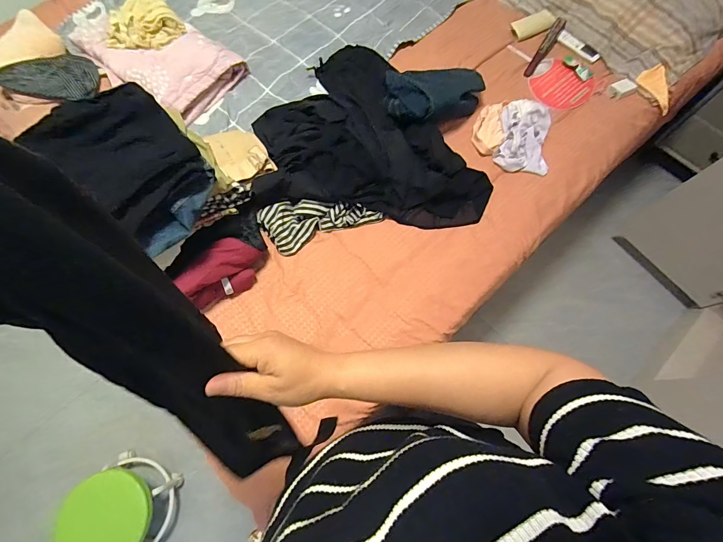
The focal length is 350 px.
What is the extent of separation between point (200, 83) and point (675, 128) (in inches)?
78.89

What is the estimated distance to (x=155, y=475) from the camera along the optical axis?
1.160m

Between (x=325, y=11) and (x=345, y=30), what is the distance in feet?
0.442

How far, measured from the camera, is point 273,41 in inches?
49.01

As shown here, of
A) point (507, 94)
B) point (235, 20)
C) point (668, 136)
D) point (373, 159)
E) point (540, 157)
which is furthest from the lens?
point (668, 136)

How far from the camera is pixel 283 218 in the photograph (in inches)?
36.91

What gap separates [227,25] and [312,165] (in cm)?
80.2

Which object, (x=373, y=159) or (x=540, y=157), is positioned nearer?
(x=373, y=159)

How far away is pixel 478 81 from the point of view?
1107mm

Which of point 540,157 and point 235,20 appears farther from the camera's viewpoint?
point 235,20

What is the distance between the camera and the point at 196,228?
2.645 feet

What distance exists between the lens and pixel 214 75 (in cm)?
106.8

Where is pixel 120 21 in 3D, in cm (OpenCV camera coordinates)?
(-73.9, -76.4, 106.4)

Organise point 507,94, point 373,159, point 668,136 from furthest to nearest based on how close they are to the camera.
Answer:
point 668,136 → point 507,94 → point 373,159

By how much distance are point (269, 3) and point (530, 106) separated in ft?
3.403

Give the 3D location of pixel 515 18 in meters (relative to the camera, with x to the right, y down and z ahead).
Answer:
(0.581, -0.950, 1.308)

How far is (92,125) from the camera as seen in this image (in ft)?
2.142

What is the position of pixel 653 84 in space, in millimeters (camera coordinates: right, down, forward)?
(1004, -641, 1196)

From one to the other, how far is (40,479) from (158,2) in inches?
70.76

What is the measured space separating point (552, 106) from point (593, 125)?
14.6 cm

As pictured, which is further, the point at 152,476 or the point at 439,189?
the point at 152,476

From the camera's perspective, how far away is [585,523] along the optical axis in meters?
0.180

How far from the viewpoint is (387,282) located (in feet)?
3.012
